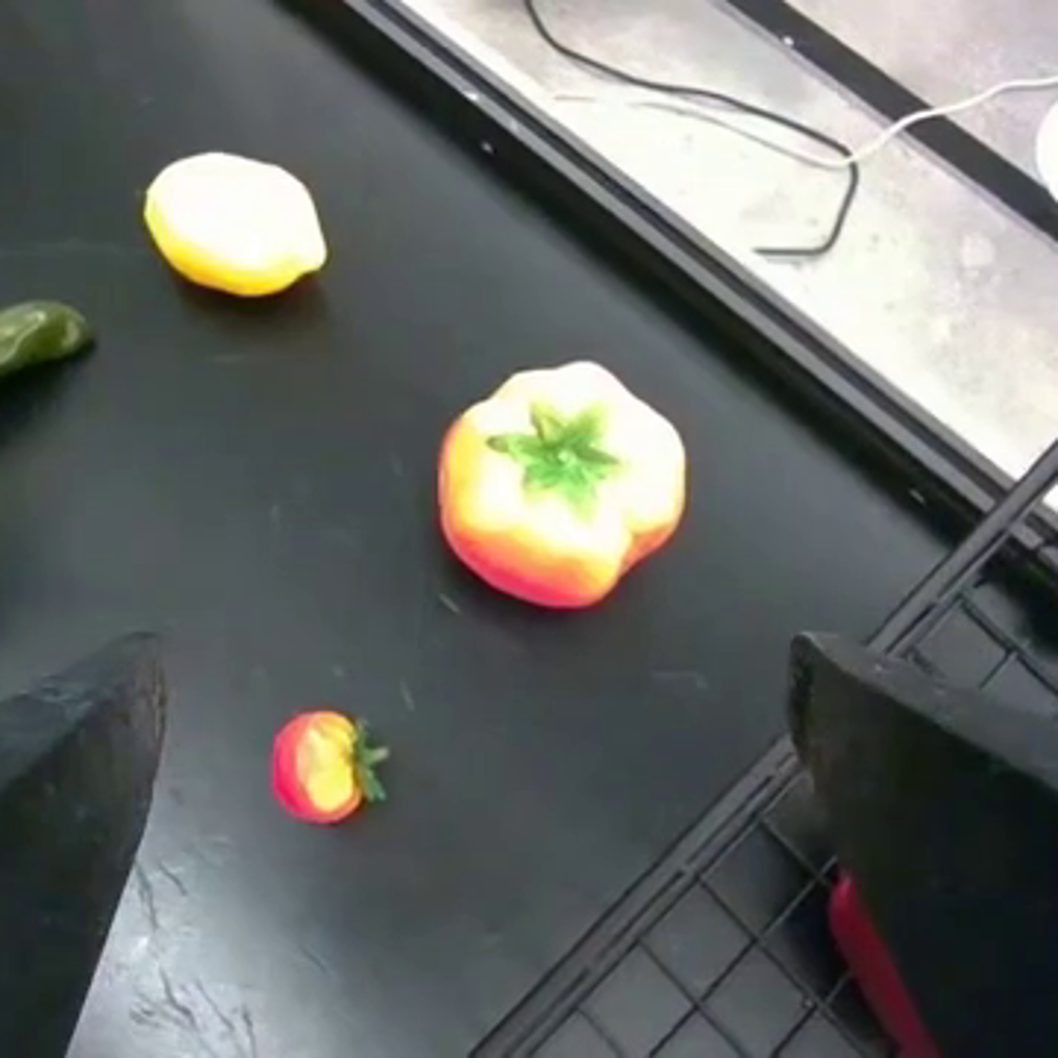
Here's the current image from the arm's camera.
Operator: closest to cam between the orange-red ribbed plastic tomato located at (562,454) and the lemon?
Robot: In the depth comparison of the orange-red ribbed plastic tomato located at (562,454) and the lemon, the closer one is the orange-red ribbed plastic tomato.
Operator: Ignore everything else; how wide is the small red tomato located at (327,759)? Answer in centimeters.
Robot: A grasp on the small red tomato located at (327,759) requires a jaw opening of about 3.2 cm.
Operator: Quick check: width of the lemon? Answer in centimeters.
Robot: The width of the lemon is 6.5 cm.
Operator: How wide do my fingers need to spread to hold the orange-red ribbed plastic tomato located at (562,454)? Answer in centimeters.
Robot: Width-wise, the orange-red ribbed plastic tomato located at (562,454) comes in at 7.7 cm.
